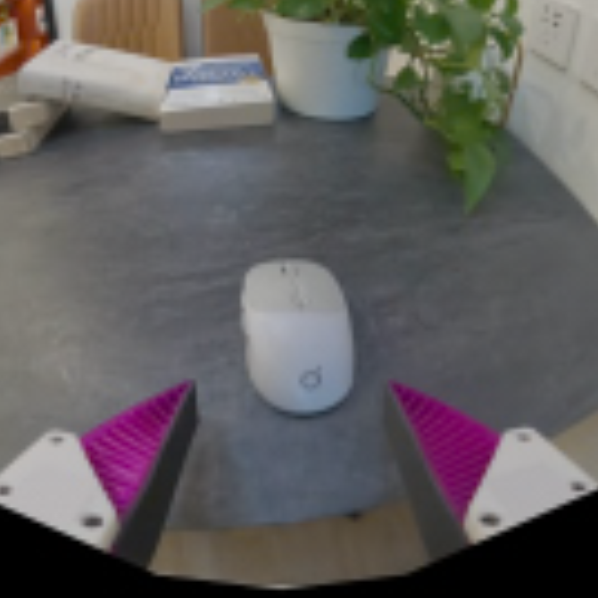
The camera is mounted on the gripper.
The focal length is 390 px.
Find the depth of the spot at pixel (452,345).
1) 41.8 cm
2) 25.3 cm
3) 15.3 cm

2) 25.3 cm

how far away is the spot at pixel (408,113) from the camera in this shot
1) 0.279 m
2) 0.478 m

2) 0.478 m

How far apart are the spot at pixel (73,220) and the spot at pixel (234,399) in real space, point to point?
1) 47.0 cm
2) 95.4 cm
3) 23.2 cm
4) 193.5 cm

3) 23.2 cm

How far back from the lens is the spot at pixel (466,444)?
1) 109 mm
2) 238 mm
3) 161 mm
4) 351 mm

1) 109 mm

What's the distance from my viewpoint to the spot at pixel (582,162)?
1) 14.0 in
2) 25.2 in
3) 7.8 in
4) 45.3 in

1) 14.0 in

